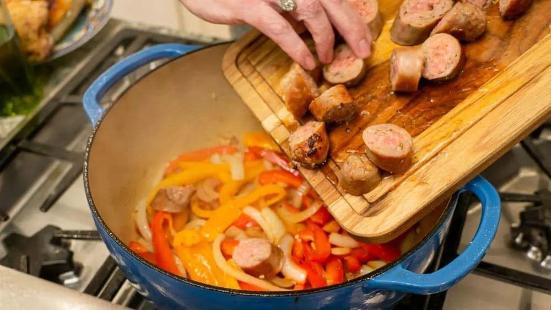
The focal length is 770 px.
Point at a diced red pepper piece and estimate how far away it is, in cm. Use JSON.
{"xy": [162, 243], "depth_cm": 63.2}
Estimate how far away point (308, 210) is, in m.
0.65
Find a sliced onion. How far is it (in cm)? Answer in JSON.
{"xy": [238, 272], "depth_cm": 59.3}
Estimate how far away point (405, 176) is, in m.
0.55
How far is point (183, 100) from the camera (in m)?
0.73
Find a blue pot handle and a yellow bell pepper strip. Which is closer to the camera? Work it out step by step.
Blue pot handle: pixel (460, 261), depth ~ 51.8 cm
Yellow bell pepper strip: pixel (236, 207), depth ~ 65.3 cm
Depths: 51.8 < 65.3
Closer: blue pot handle
